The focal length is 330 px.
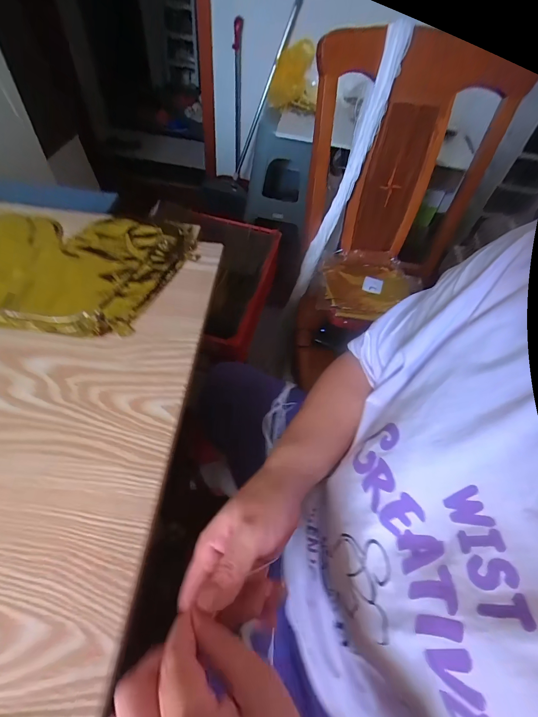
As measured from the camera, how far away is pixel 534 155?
6.110 ft

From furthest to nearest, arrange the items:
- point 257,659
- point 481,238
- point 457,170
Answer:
point 457,170 → point 481,238 → point 257,659

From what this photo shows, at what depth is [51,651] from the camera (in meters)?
0.214

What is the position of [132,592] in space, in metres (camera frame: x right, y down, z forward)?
(-0.100, 0.171, 0.239)

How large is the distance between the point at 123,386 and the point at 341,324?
605 millimetres

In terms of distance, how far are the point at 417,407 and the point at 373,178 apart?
31.12 inches

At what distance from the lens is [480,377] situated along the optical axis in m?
0.222

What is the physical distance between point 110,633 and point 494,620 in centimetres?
23.8

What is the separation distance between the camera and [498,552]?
0.619ft

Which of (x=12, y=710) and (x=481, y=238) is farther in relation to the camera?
(x=481, y=238)

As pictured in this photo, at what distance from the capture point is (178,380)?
34.3 cm

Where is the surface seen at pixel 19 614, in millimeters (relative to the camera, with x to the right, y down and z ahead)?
(-171, 176, 224)

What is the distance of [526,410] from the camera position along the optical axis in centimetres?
19.4

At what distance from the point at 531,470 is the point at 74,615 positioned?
1.019 feet

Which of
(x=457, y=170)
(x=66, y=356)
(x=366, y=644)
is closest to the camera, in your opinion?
(x=366, y=644)

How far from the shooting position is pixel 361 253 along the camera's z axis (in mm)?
948

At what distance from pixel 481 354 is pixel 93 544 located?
321 millimetres

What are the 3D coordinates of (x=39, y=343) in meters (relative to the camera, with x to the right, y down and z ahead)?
(-0.254, -0.017, 0.360)

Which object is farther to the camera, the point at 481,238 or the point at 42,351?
the point at 481,238

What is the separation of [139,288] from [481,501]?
0.412 metres

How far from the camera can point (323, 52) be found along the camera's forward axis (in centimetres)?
73.7

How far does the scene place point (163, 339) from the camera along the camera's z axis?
0.375m

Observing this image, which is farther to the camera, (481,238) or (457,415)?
(481,238)
